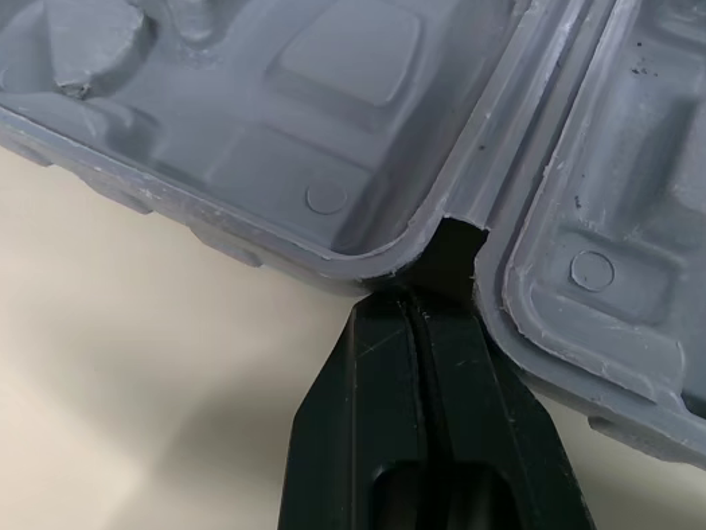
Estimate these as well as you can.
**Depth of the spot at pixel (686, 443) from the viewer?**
Looks like 7.0 cm.

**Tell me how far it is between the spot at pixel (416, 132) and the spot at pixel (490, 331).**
Around 4.7 cm, point to point.

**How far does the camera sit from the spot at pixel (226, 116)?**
11.1 cm, roughly.

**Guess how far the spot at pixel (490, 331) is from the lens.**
7.4 cm.

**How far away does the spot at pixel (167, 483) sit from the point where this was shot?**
About 9.4 cm from the camera.

